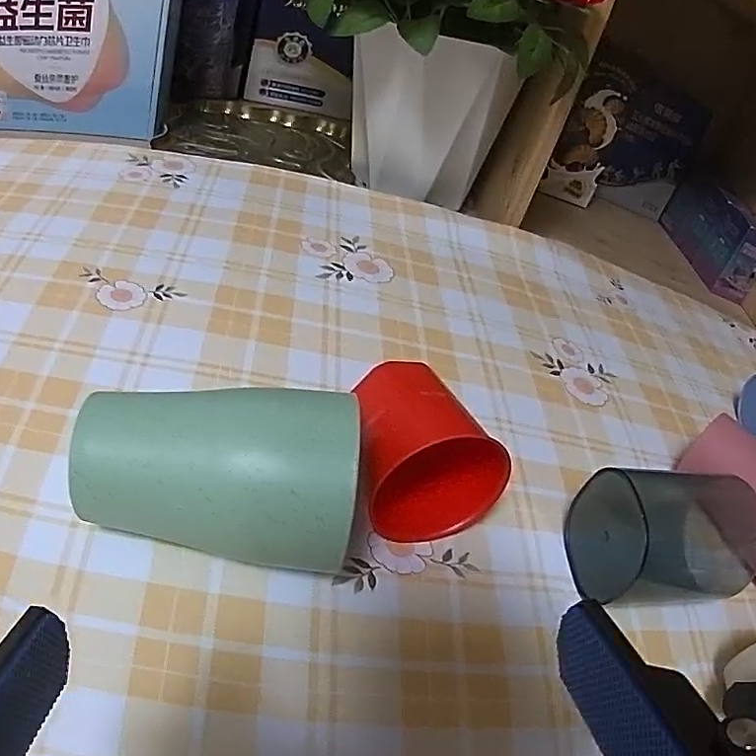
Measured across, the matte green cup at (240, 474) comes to 6.2 cm.
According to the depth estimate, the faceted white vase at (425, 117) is 47.4 cm from the camera.
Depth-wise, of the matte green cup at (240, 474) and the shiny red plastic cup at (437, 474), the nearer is the matte green cup.
